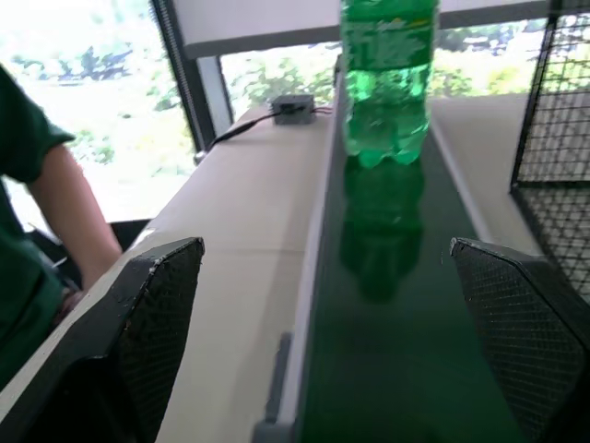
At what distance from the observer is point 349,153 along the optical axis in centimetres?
30.0

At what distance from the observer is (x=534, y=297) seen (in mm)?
66

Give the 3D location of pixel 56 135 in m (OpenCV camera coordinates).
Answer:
(-0.369, -0.136, 0.557)

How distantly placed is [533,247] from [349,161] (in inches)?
6.08

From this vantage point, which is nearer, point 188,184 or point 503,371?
point 503,371

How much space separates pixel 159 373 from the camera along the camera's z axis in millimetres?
69

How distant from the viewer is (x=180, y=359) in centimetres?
8.0

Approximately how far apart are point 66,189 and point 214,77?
1.881ft

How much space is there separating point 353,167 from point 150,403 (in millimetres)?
240

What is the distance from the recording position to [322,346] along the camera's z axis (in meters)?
0.151

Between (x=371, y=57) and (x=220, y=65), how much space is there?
892mm

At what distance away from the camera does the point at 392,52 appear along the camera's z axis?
9.96 inches

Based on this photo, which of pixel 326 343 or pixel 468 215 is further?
pixel 468 215

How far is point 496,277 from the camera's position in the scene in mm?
80

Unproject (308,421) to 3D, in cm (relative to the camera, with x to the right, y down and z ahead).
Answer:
(0.4, 6.8, 12.5)

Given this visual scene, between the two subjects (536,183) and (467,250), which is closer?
(467,250)

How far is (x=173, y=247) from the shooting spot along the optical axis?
0.086 metres
